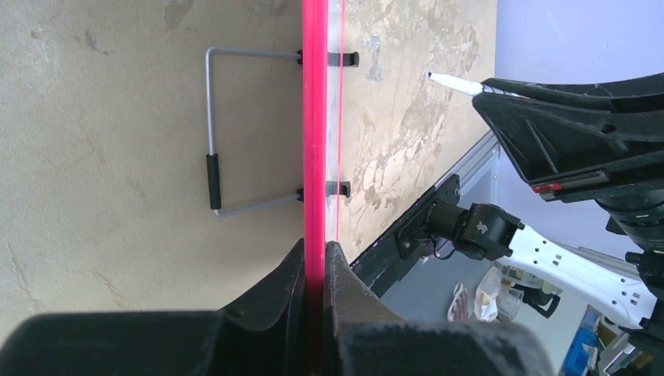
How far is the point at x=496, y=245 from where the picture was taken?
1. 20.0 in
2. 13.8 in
1
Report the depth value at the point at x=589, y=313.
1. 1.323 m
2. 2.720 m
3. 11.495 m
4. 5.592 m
2
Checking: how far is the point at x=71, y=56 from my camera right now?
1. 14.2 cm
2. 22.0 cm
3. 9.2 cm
2
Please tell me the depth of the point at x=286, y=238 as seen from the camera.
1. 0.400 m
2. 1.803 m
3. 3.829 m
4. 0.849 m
1
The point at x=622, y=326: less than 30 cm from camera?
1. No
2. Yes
1
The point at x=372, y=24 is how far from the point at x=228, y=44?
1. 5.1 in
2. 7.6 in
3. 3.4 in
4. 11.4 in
2
